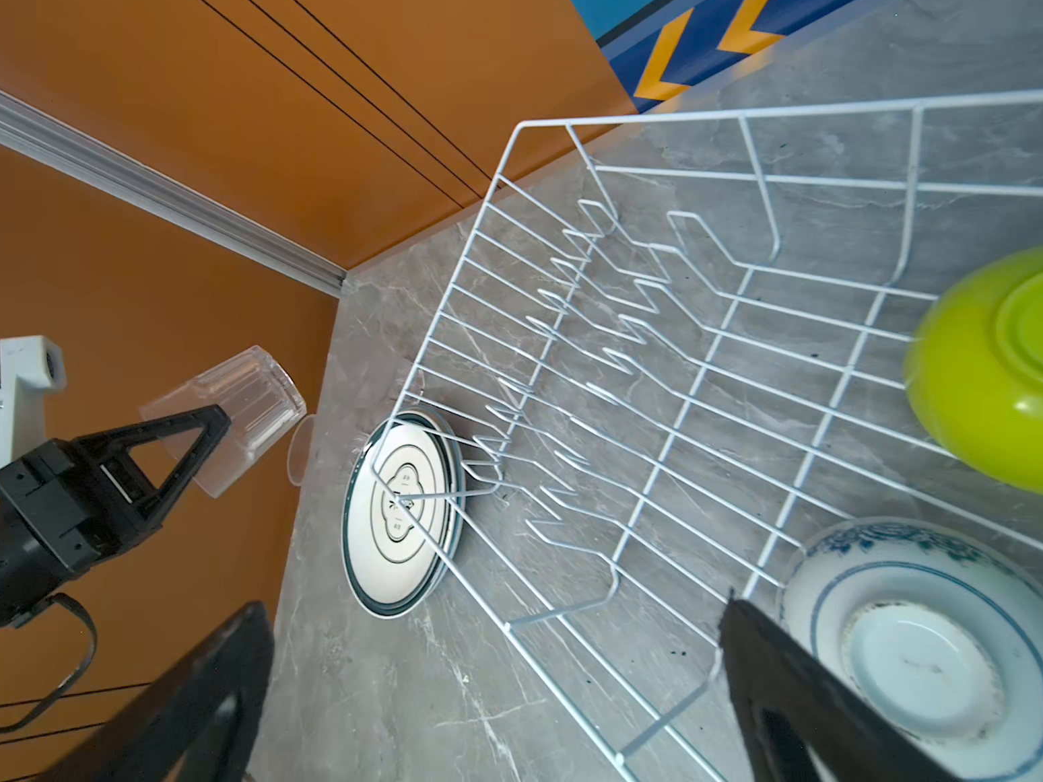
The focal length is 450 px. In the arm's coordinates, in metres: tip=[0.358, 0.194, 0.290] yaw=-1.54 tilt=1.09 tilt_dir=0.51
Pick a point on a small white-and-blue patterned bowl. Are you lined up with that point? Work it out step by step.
Small white-and-blue patterned bowl: pixel (935, 646)
Spot straight below the gripper: (786, 600)
Gap right in the image ~ 0.066 m
Gap up in the image ~ -0.015 m
Image right, in the arm's axes = (cos(yaw), sin(yaw)) = (cos(-1.54), sin(-1.54)) = (0.031, -1.000)
Image up, in the arm's axes = (-sin(yaw), cos(yaw)) = (1.000, 0.031)
Move = gap right * image right + gap up * image up = 0.066 * (0.031, -1.000) + (-0.015) * (1.000, 0.031) = (-0.013, -0.066) m
Target = tip + move = (0.358, 0.194) + (-0.013, -0.066) = (0.345, 0.128) m
Length of the move = sqrt((-0.013)**2 + (-0.066)**2) = 0.067 m
Lined up (within 0.02 m)? 0.067 >= 0.02, so no
